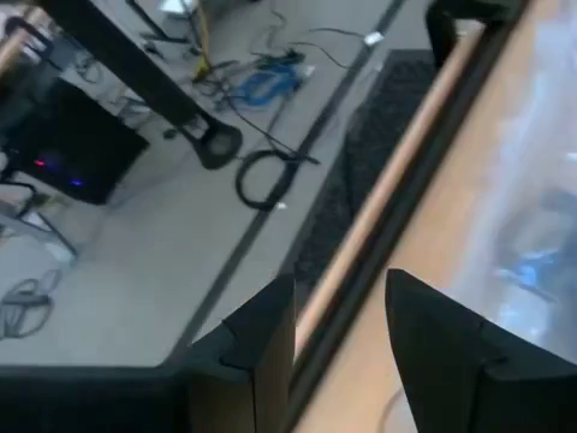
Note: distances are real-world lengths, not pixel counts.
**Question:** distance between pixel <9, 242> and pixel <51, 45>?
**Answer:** 1.39 m

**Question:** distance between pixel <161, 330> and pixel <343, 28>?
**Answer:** 1.60 m

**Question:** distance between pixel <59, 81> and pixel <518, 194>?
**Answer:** 2.23 m

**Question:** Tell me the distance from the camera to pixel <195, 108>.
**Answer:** 1.72 m

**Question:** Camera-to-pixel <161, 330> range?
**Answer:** 1.59 m

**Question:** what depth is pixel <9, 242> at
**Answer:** 2.61 m

